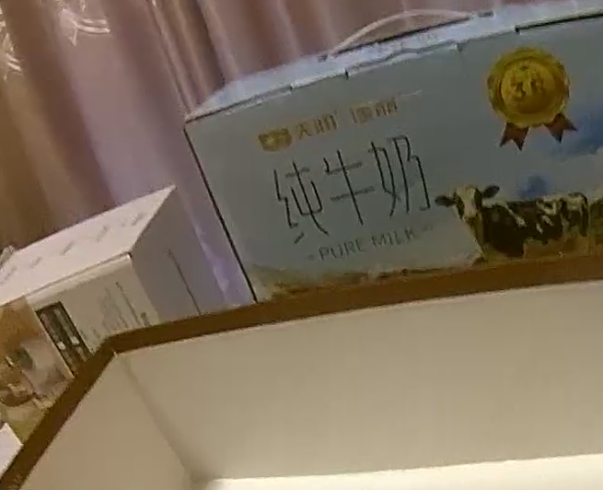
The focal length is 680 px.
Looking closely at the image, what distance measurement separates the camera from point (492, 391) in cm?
31.9

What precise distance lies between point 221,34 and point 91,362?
109.5 centimetres

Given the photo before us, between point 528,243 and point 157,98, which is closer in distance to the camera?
point 528,243

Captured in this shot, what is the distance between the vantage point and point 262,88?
0.418m

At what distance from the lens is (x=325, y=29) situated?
52.44 inches

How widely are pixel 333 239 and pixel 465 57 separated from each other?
5.43 inches

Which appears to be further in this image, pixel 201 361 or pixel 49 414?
pixel 201 361

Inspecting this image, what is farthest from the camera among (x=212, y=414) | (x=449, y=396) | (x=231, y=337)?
(x=212, y=414)

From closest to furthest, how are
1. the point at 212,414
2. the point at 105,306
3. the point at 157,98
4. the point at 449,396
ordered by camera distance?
the point at 449,396, the point at 212,414, the point at 105,306, the point at 157,98

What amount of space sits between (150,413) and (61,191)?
4.459 ft

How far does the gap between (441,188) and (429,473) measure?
0.549 feet

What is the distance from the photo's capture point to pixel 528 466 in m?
0.328

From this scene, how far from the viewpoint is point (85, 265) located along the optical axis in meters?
0.481

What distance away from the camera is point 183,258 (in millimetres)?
541

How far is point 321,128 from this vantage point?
0.405m

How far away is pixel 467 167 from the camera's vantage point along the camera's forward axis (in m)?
0.398

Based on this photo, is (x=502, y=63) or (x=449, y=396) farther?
(x=502, y=63)

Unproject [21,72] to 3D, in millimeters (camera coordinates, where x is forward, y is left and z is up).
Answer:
(1530, 677, 438)

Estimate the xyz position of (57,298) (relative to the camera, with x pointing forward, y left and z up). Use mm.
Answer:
(479, 177, -30)

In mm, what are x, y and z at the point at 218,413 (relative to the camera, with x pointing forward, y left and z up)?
(386, 49, -94)

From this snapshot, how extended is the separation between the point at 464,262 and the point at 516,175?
0.217 ft

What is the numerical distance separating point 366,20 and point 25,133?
0.848 meters

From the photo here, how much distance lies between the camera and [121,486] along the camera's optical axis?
1.203ft
